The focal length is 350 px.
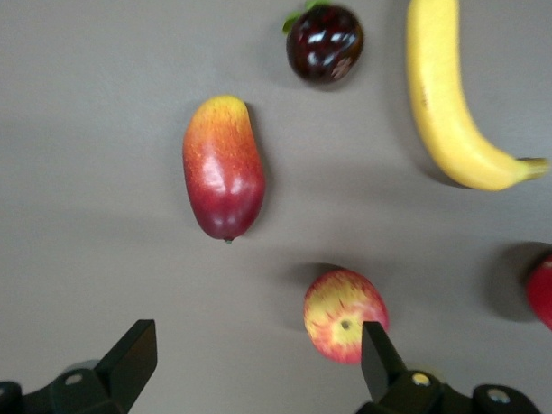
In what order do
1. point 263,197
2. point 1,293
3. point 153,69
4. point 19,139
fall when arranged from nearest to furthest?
point 263,197
point 153,69
point 19,139
point 1,293

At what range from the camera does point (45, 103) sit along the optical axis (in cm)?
34.0

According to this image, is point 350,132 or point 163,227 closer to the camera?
point 350,132

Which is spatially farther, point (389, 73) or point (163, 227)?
point (163, 227)

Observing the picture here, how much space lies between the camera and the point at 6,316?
0.383 meters

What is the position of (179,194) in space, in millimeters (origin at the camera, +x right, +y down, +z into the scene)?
(-94, -12, 343)

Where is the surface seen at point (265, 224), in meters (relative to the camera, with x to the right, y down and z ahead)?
(-0.010, 0.017, 0.340)

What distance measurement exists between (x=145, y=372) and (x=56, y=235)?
0.932 ft

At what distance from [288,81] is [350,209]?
5.15 inches

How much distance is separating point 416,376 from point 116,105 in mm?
335

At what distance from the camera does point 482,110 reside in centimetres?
30.4

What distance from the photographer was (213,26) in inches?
12.35

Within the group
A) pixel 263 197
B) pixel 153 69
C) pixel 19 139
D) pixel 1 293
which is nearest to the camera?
pixel 263 197

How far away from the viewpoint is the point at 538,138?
303 millimetres

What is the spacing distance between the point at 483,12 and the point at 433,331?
293mm

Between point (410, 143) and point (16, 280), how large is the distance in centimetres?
42.7

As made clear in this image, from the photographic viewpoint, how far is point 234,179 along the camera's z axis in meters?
0.281

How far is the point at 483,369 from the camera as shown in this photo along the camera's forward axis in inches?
13.45

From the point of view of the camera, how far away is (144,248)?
35.6 centimetres

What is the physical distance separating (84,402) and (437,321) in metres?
0.329

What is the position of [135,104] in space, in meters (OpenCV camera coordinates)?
(-0.133, -0.098, 0.332)

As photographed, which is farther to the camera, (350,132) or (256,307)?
(256,307)

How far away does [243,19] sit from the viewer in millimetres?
310
